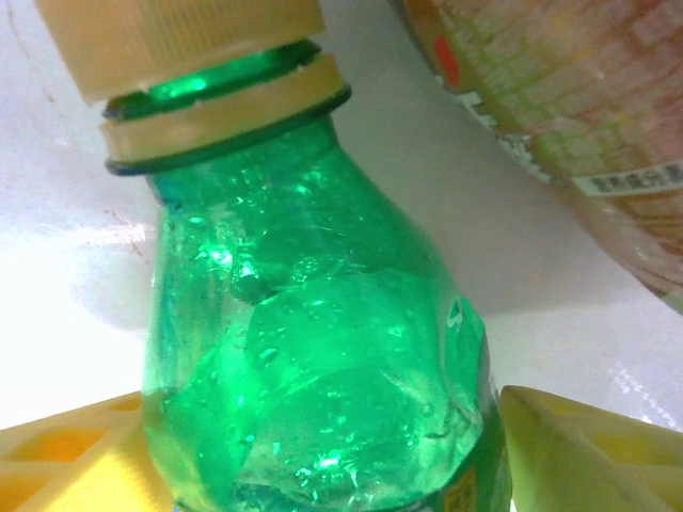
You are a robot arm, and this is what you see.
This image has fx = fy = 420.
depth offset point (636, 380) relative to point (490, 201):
0.032 m
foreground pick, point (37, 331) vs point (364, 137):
point (364, 137)
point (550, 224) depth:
0.098 m
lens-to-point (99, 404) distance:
0.079 m
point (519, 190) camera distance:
0.094 m
